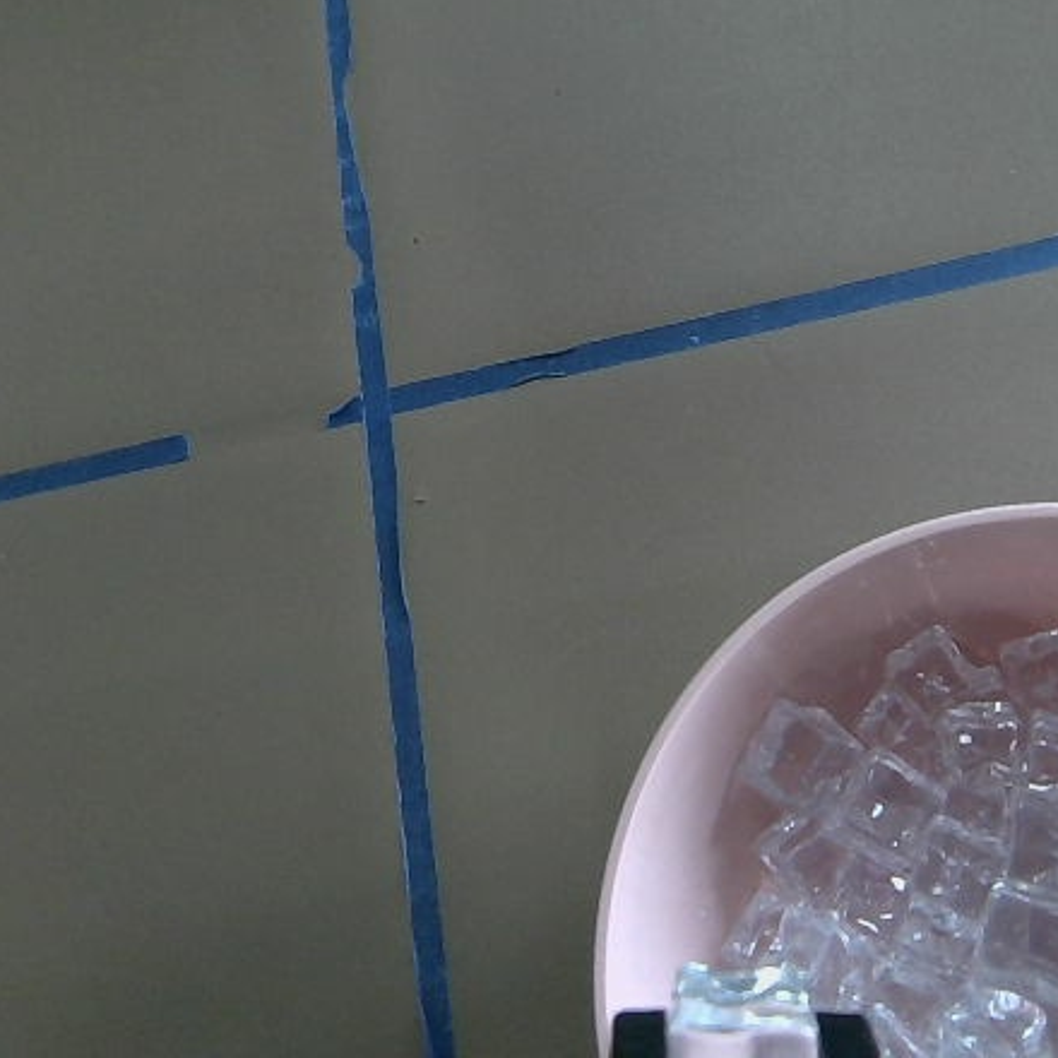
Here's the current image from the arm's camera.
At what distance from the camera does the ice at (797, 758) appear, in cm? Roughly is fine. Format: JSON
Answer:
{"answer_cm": 30}
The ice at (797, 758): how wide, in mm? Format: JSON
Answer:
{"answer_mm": 25}
